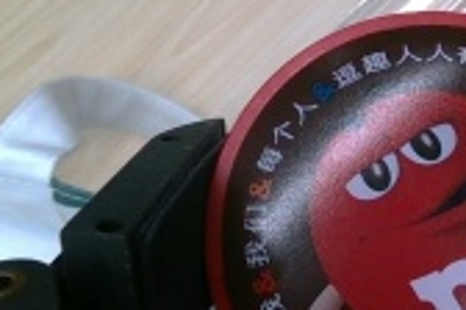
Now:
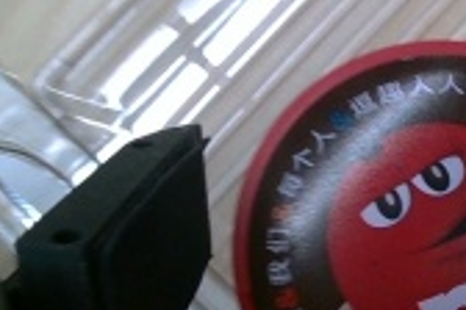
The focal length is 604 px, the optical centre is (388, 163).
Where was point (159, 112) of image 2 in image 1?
hidden
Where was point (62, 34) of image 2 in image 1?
hidden
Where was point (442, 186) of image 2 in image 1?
moved
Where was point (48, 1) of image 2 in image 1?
hidden
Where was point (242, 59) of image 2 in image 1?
hidden
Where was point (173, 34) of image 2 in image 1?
hidden
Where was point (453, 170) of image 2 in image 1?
moved
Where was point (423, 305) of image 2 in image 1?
moved
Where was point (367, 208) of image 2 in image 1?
moved
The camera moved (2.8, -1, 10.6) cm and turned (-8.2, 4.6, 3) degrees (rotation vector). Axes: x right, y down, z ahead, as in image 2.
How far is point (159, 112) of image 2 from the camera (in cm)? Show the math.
In image 1: hidden, so can't triangulate
Depth ≈ 17.4 cm
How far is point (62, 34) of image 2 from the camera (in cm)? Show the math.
In image 1: hidden, so can't triangulate
Depth ≈ 17.5 cm
